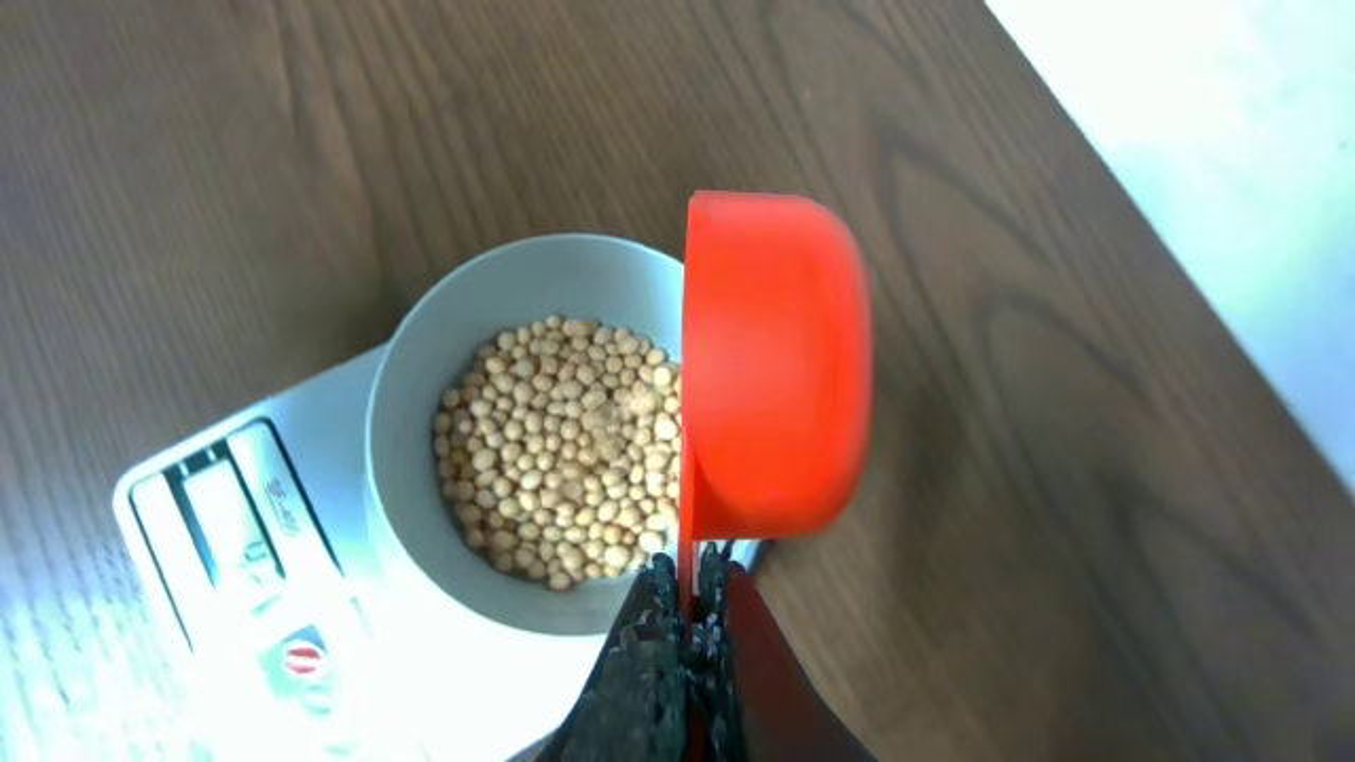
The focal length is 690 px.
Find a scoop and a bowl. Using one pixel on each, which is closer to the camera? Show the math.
Scoop: at (773, 297), depth ~ 9.1 cm
Bowl: at (576, 276), depth ~ 22.7 cm
Depths: 9.1 < 22.7
Closer to the camera: scoop
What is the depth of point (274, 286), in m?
0.281
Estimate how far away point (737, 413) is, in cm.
8.8
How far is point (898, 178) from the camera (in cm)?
33.5
